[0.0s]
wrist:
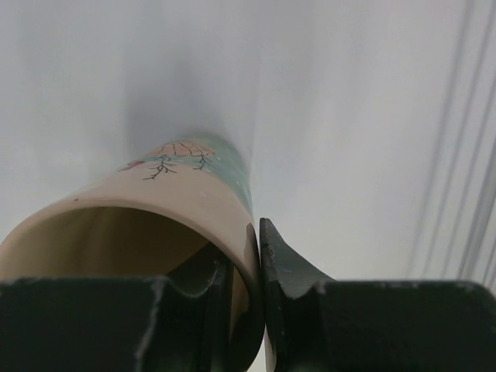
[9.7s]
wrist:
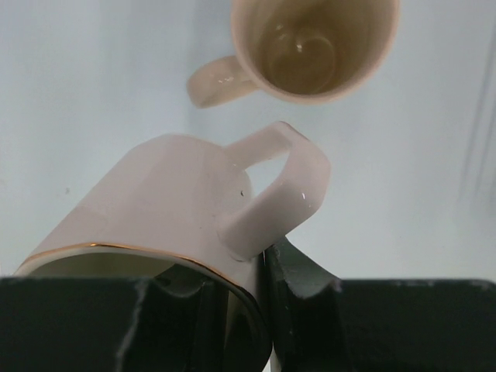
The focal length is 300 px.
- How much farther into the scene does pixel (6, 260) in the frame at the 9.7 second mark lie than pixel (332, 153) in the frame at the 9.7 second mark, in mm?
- 78 mm
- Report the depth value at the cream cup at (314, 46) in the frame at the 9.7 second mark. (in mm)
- 283 mm
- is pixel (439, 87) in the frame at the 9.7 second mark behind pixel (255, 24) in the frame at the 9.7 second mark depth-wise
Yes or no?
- Yes
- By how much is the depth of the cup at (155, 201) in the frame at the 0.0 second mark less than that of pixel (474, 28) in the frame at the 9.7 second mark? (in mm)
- 183 mm
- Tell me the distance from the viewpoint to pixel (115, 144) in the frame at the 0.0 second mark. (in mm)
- 220 mm
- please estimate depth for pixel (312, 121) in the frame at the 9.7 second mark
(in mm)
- 307 mm
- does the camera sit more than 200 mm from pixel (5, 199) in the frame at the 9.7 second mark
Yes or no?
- Yes
